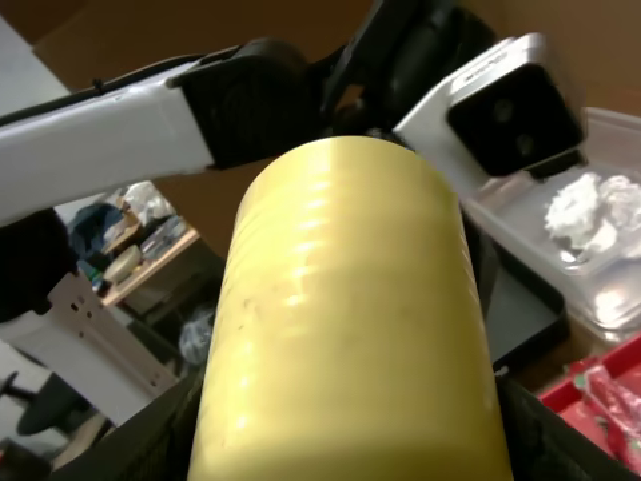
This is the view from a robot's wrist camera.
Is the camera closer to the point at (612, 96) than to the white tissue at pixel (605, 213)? Nope
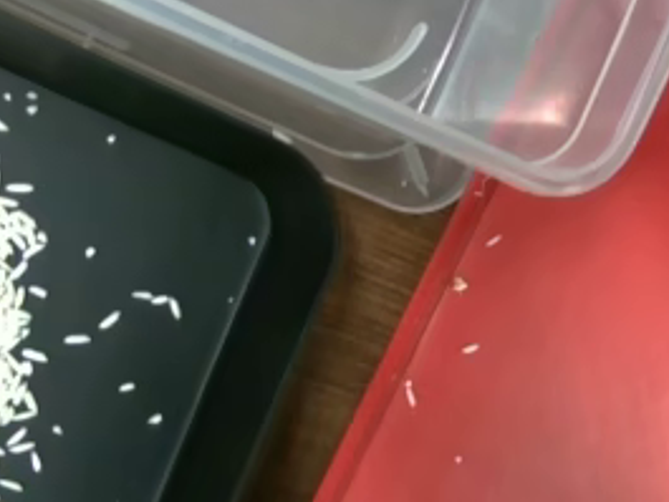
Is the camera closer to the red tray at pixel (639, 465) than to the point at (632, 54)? Nope
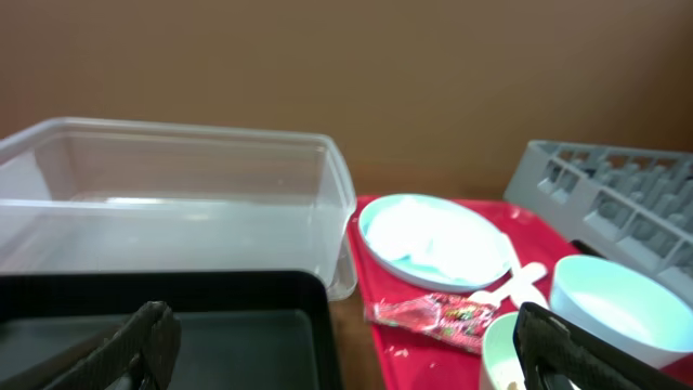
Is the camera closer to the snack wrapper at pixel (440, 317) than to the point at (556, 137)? Yep
